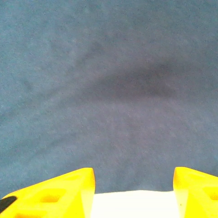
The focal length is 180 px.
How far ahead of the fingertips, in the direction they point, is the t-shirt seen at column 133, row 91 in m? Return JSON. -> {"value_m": 0.067}
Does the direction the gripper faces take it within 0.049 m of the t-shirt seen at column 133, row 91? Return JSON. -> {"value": true}
